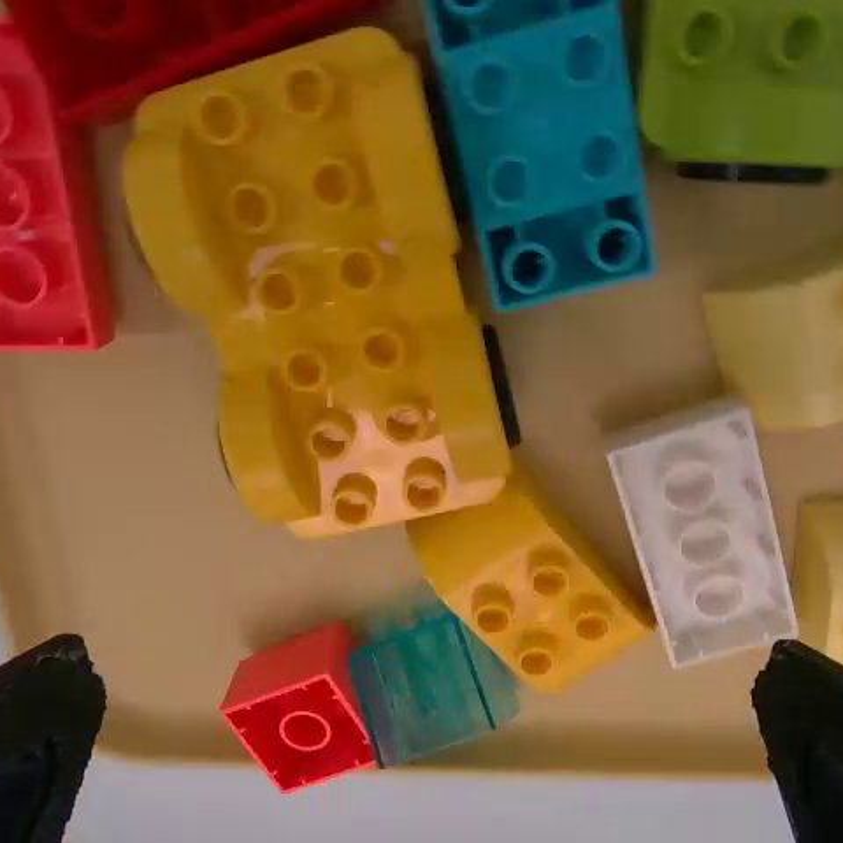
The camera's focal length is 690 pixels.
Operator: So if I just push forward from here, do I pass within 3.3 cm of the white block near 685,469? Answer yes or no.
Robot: No.
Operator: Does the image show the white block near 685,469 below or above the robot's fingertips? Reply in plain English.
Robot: The white block near 685,469 appears above the robot's fingertips in the image.
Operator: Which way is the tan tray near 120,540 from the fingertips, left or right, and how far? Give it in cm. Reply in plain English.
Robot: To line the gripper up with the tan tray near 120,540, it needs to move 8.1 cm left.
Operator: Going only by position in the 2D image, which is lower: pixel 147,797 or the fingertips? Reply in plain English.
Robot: In the 2D image, pixel 147,797 appears lower than the fingertips.
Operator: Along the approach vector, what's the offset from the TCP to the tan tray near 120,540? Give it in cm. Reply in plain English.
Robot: For the fingertips to be even with the tan tray near 120,540, the arm must advance 8.0 cm.
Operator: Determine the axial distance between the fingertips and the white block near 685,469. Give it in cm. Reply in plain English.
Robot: Measured along the approach axis, the fingertips are short of the white block near 685,469 by 6.6 cm.
